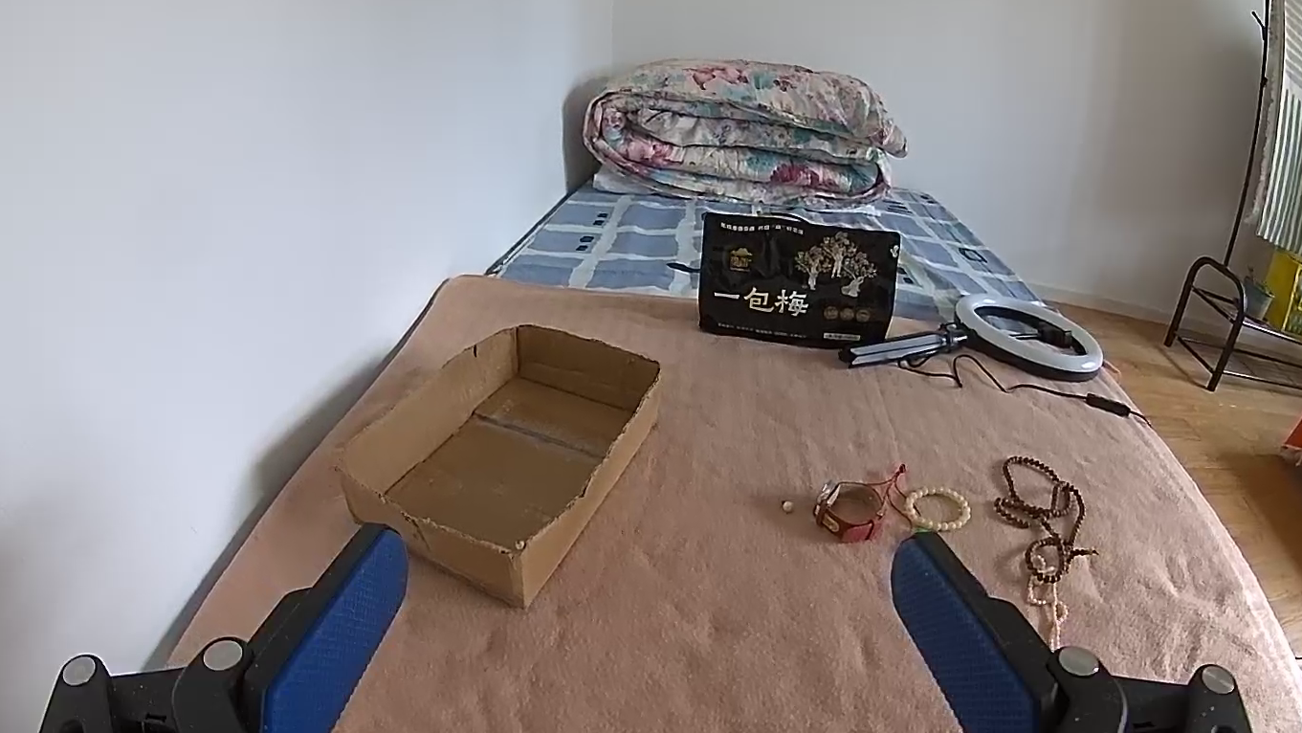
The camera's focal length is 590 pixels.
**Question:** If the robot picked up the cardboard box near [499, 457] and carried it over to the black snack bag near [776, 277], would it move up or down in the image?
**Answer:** up

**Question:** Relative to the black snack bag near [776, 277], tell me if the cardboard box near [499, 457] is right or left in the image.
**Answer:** left

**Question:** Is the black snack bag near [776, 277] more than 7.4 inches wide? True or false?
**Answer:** False.

